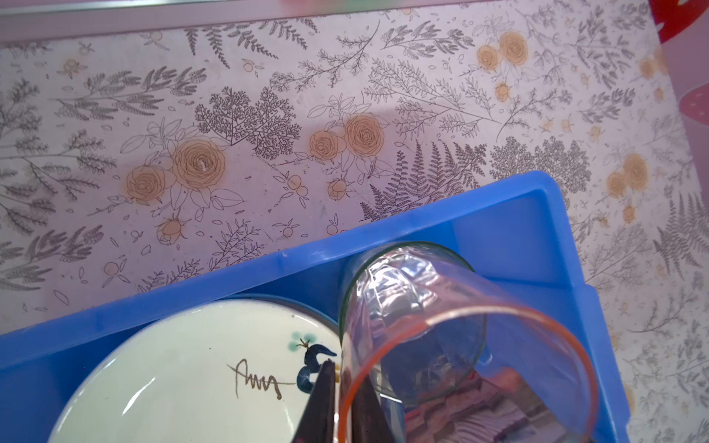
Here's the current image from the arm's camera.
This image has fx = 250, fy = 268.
- The plate seen at (212, 375), left or right of the fingertips, and how much? Answer in a sentence.
- The left-right offset of the plate seen at (212, 375) with respect to the end effector is 8.6 cm left.
- where's the blue bin seen at (503, 223) from the tool tip, lateral vertical and depth
Answer in a sentence.
- The hand-frame displacement from the fingertips to the blue bin seen at (503, 223) is 12.6 cm right, 0.7 cm up and 11.2 cm forward.
- How far does the plate seen at (212, 375) lie from the point of view of this shot? Answer in a sentence.
- The depth at the plate seen at (212, 375) is 16.4 cm.
